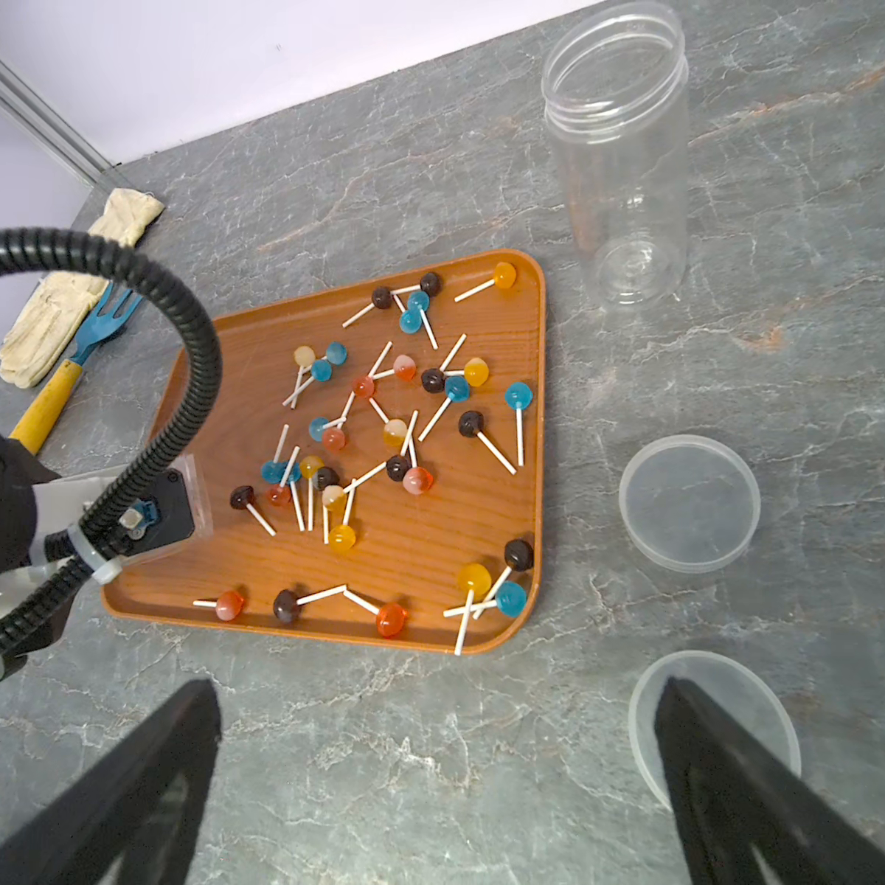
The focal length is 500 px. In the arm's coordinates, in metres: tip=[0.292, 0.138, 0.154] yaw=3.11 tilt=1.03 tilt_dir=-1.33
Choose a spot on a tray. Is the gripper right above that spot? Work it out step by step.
Tray: pixel (532, 345)
Where the gripper would land: (575, 722)
Offset right in the image ≈ 0.000 m
Offset up in the image ≈ 0.179 m
Image right, in the arm's axes = (cos(yaw), sin(yaw)) = (cos(3.11), sin(3.11)) = (-1.000, 0.032)
Image up, in the arm's axes = (-sin(yaw), cos(yaw)) = (-0.032, -1.000)
Move = offset right × image right + offset up × image up = 0.000 × (-1.000, 0.032) + 0.179 × (-0.032, -1.000) = (-0.006, -0.179) m
Goal = tip + move = (0.292, 0.138) + (-0.006, -0.179) = (0.286, -0.041) m
Length of the move = √((-0.006)² + (-0.179)²) = 0.179 m
Lined up (within 0.02 m)? 0.179 ≥ 0.02, so no
